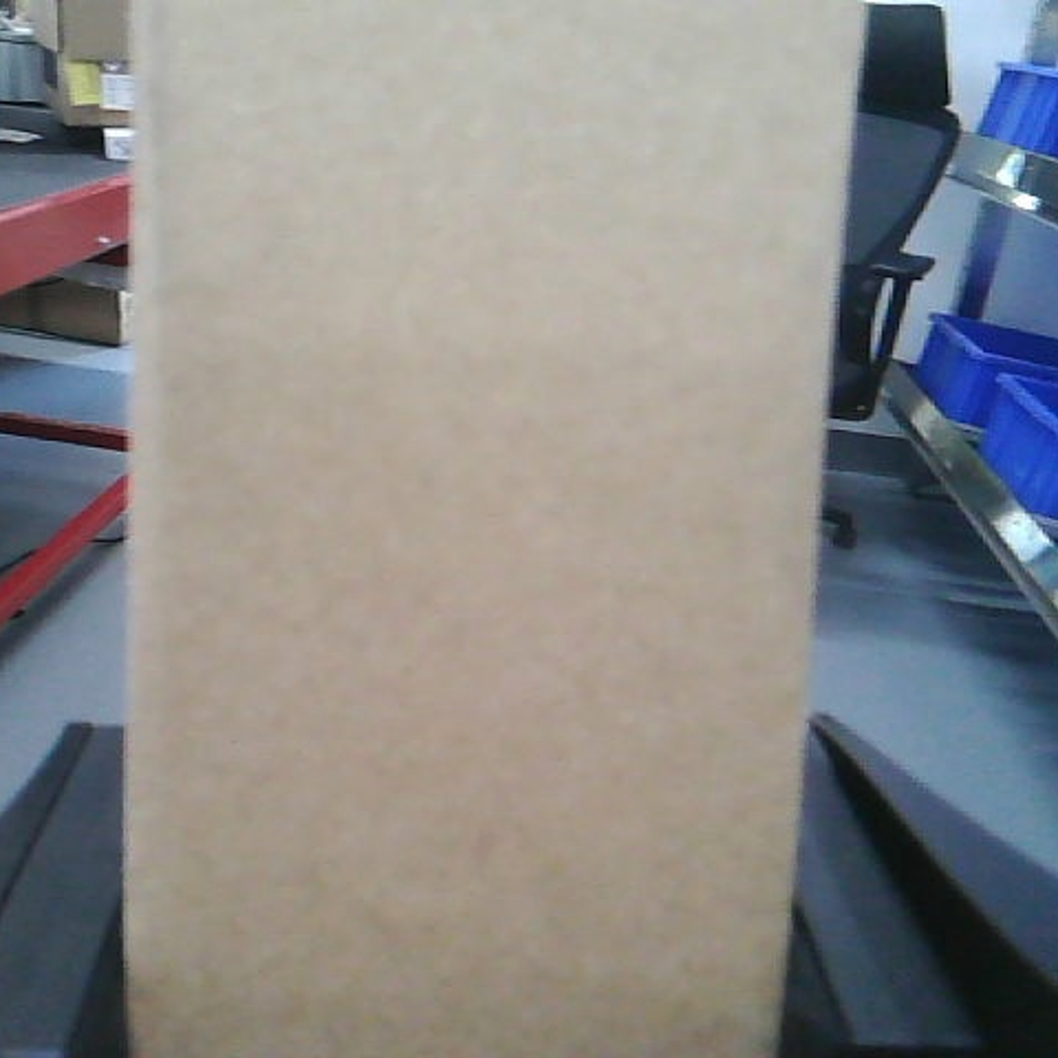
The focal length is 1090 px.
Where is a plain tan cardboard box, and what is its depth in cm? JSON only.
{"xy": [479, 508], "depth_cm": 7.3}
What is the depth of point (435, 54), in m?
0.070
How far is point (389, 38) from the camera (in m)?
0.069
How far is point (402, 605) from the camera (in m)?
0.074
